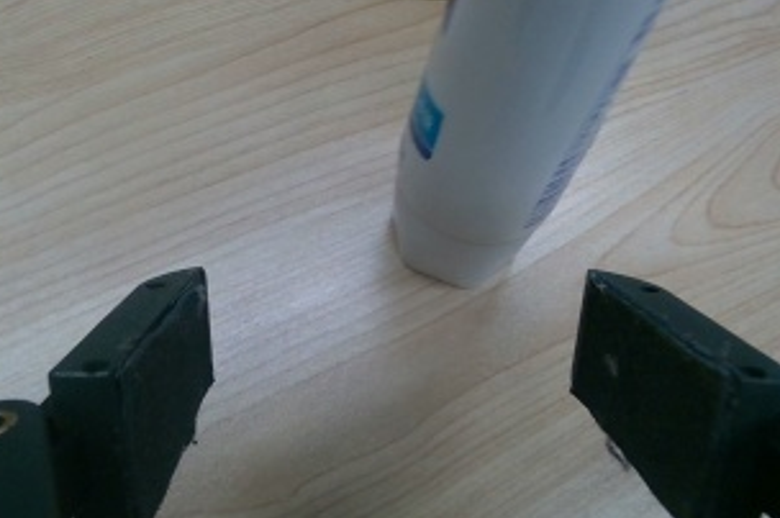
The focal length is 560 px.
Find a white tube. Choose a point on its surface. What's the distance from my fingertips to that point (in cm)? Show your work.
Where the fingertips would meet: pixel (389, 309), depth ≈ 11.4 cm
White tube: pixel (514, 119), depth ≈ 9.7 cm
Forward = object depth - fingertip depth = 9.7 - 11.4 = -1.7 cm
Right of the fingertips ≈ 2.0 cm
Down from the fingertips ≈ -3.4 cm
Distance = sqrt(forward^2 + right^2 + down^2) = sqrt((-1.7)^2 + 2.0^2 + (-3.4)^2) = 4.3 cm
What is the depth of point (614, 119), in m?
0.183
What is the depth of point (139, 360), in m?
0.072
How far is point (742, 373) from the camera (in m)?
0.066
